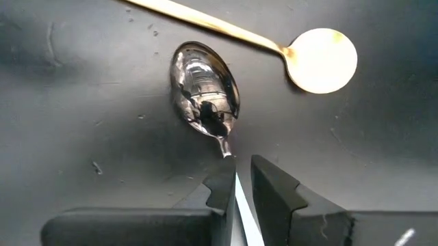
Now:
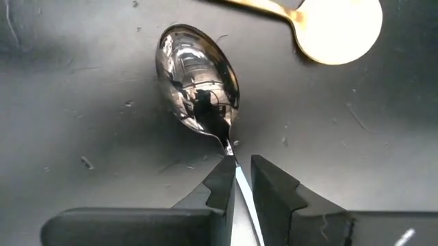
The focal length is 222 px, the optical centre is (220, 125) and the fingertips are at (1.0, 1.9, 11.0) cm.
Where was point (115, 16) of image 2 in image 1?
[137, 42]
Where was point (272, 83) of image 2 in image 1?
[267, 107]
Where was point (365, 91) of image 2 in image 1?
[346, 118]
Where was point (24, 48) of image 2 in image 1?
[57, 63]
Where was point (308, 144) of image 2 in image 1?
[297, 163]
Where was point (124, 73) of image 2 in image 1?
[140, 89]
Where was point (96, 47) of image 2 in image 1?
[118, 66]
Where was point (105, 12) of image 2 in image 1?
[129, 39]
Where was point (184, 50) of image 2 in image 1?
[193, 64]
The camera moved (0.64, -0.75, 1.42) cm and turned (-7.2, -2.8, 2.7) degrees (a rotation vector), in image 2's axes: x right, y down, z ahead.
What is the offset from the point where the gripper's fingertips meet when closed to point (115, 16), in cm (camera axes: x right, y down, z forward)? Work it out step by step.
Same point in image 1: (137, 42)
Lens distortion: small
With the camera's turn undone = (137, 42) rotated by (7.2, 2.8, -2.7) degrees = (140, 14)
Disparity in x = 140 - 115 = 25 px
Pixels from centre = 140 - 220 = -80 px
Depth = (focal length * move right - pixels from centre * move ahead) / disparity = (222 * 0.64 - (-80) * 1.42) / 25 = (142.08 - (-113.6)) / 25 = 255.68 / 25 = 10.2 cm
Right of the camera = (x - centre x) * depth / focal length = (115 - 220) * 10.2 / 222 = -4.8 cm
Down from the camera = (y - centre y) * depth / focal length = (16 - 125) * 10.2 / 222 = -5.0 cm
From the fingertips = (right, down, depth) - fingertips = (-4.8, -5.0, 10.2) - (1.0, 1.9, 11.0) = (-5.8, -6.9, -0.8) cm
Would closing now pinch that exact spot? no
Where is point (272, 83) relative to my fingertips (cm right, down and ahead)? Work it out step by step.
Same point in image 1: (267, 107)
Lens distortion: small
With the camera's turn undone = (267, 107) rotated by (7.2, 2.8, -2.7) degrees = (278, 76)
Disparity in y = 76 - 83 = -7 px, too small to triangulate
Depth by eye ~ 12.0 cm
Right of the camera = (x - centre x) * depth / focal length = (272 - 220) * 12.0 / 222 = 2.8 cm
Down from the camera = (y - centre y) * depth / focal length = (83 - 125) * 12.0 / 222 = -2.3 cm
From the fingertips = (right, down, depth) - fingertips = (2.8, -2.3, 12.0) - (1.0, 1.9, 11.0) = (1.8, -4.2, 1.0) cm
Would closing now pinch that exact spot? no
